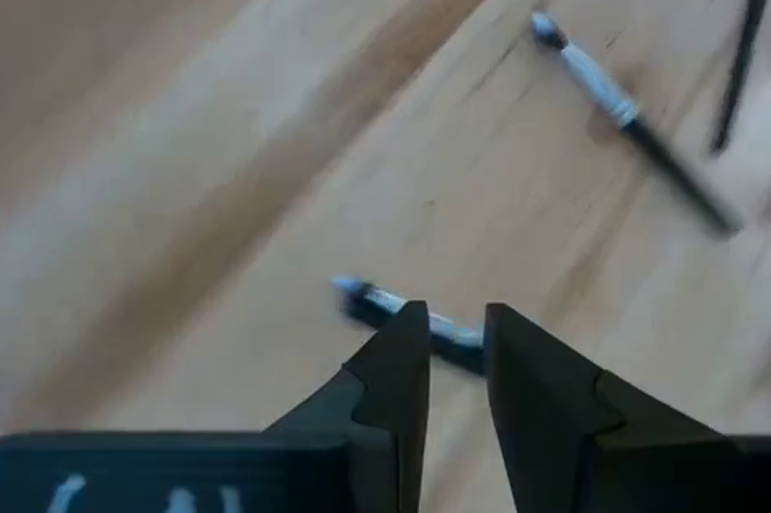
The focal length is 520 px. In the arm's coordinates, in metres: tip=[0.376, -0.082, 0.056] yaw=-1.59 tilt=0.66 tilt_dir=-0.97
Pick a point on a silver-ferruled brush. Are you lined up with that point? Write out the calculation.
Silver-ferruled brush: at (375, 302)
Where the gripper would land if lowered straight down: (366, 307)
Gap right in the image ≈ 0.002 m
Gap up in the image ≈ 0.001 m
Image right, in the arm's axes = (cos(yaw), sin(yaw)) = (cos(-1.59), sin(-1.59)) = (-0.019, -1.000)
Image up, in the arm's axes = (-sin(yaw), cos(yaw)) = (1.000, -0.019)
Move = gap right * image right + gap up * image up = 0.002 * (-0.019, -1.000) + 0.001 * (1.000, -0.019) = (0.001, -0.002) m
New position = tip + move = (0.376, -0.082) + (0.001, -0.002) = (0.377, -0.084) m
Length of the move = sqrt(0.001^2 + (-0.002)^2) = 0.002 m
Lined up (within 0.02 m)? 0.002 < 0.02, so yes
